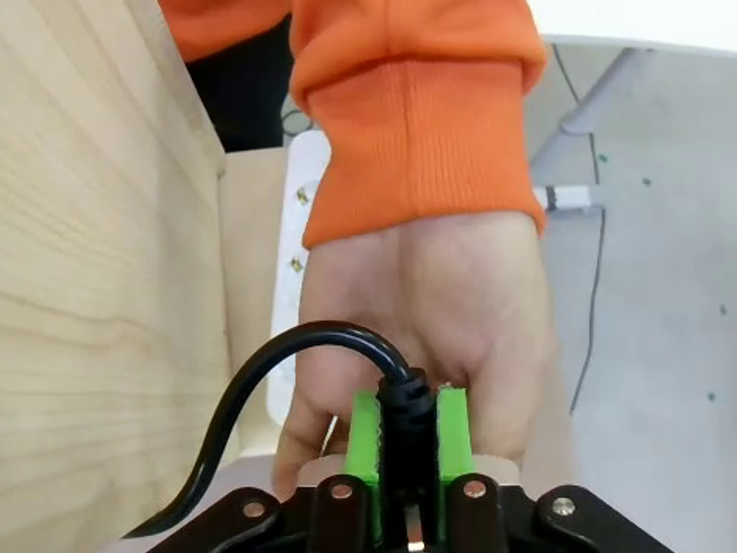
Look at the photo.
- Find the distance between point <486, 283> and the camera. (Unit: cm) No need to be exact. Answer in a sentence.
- Along the camera's viewing axis, point <486, 283> is 17 cm out.
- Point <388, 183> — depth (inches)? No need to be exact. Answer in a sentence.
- The camera sees point <388, 183> at a depth of 7 in.
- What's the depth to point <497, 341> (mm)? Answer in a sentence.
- Point <497, 341> sits 173 mm from the camera.
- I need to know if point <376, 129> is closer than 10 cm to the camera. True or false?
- False.
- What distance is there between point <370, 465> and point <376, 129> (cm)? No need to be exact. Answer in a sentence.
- The distance of point <370, 465> from point <376, 129> is about 11 cm.
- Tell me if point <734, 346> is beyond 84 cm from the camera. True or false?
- True.
